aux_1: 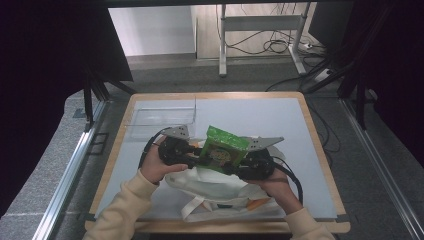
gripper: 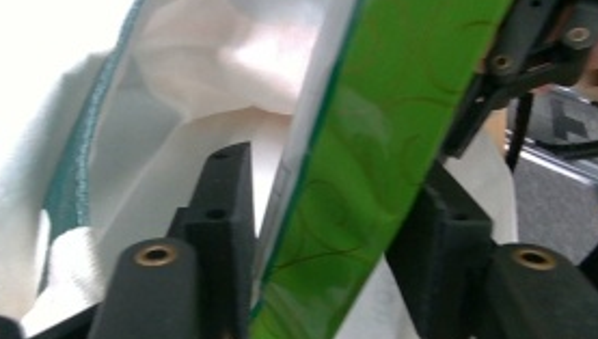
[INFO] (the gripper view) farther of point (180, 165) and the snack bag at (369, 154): point (180, 165)
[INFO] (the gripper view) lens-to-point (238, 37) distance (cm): 27
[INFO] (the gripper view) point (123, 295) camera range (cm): 7
